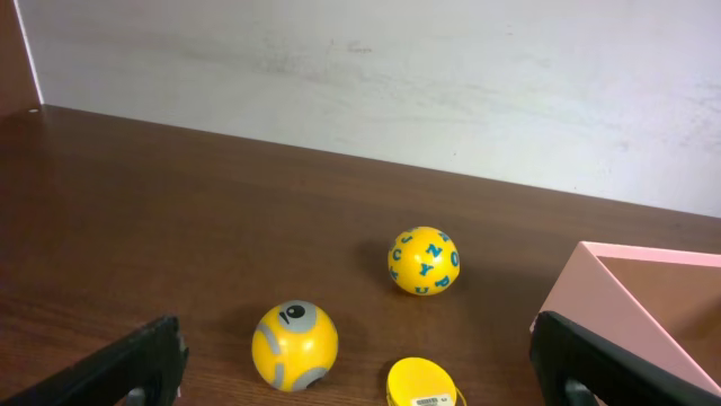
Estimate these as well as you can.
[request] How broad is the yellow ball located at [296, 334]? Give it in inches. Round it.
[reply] about 2 inches
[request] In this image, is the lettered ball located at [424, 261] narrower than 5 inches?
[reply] yes
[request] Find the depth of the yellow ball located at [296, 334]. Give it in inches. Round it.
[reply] about 9 inches
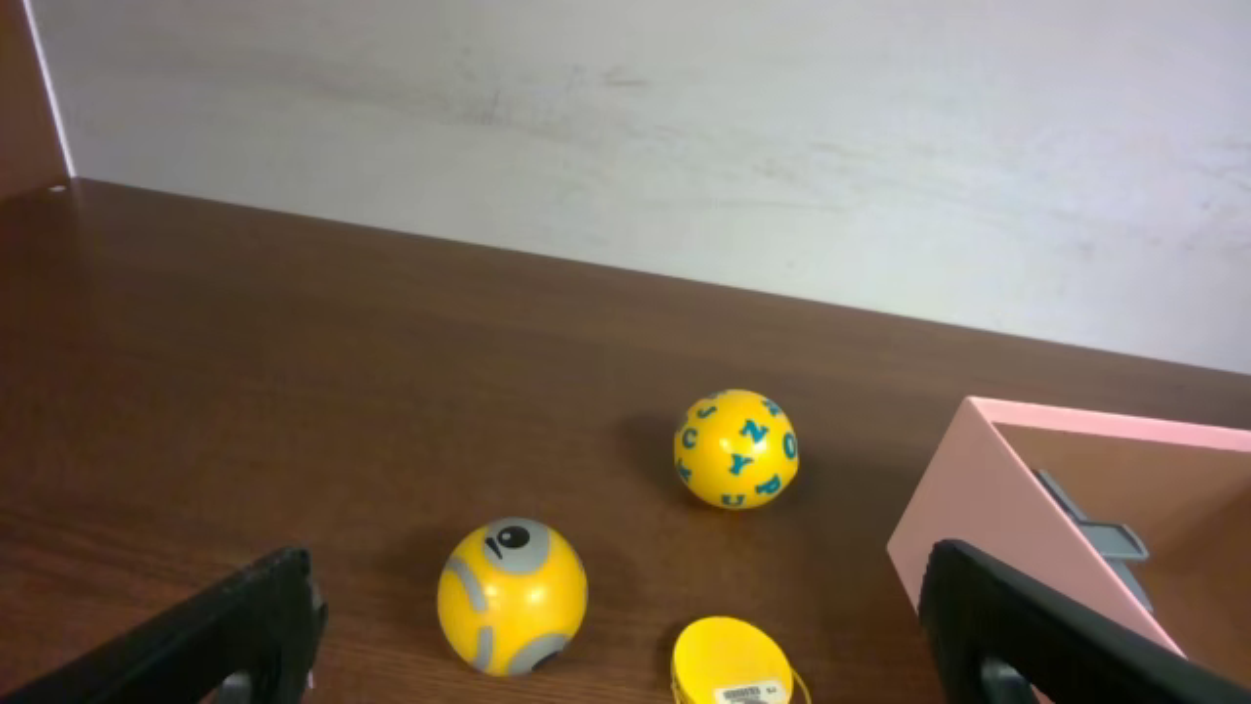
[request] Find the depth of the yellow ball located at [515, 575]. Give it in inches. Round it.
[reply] about 9 inches
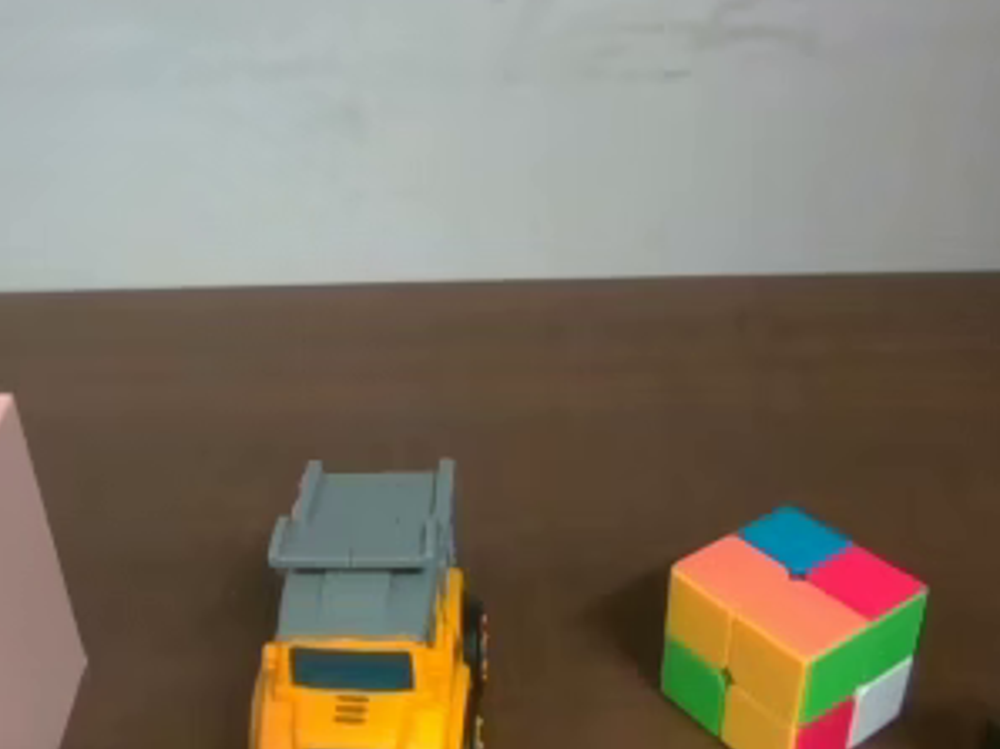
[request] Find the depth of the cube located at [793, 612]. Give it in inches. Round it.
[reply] about 11 inches
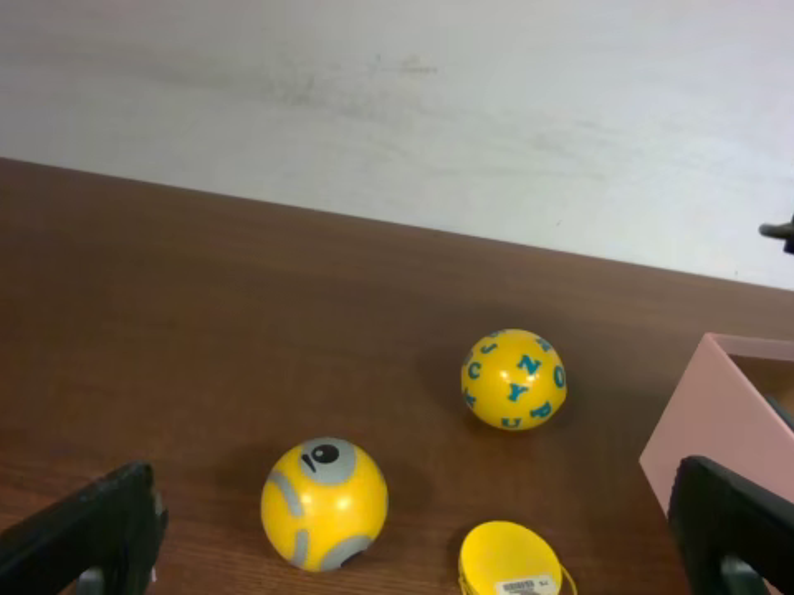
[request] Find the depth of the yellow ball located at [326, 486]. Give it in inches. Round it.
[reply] about 9 inches
